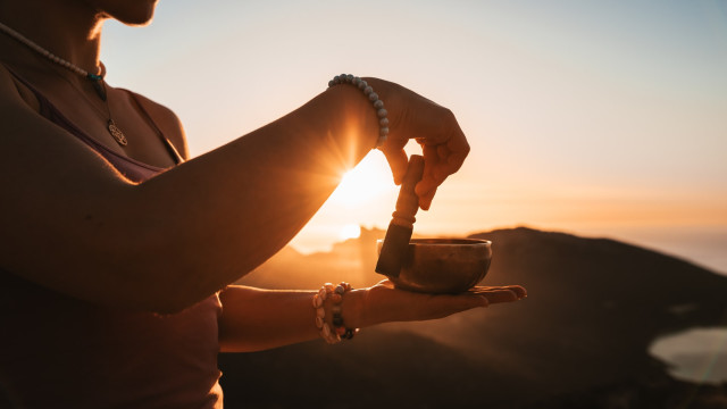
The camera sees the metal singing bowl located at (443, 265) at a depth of 53 centimeters.
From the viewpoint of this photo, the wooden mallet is 56 centimeters away.
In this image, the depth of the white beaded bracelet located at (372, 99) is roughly 41 centimeters.
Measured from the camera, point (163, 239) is 31 centimeters away.
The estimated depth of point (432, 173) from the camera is 56 centimeters.
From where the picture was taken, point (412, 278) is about 55 centimeters away.
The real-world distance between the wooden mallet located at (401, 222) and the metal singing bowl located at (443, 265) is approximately 6 centimeters.
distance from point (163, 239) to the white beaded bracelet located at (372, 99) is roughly 19 centimeters
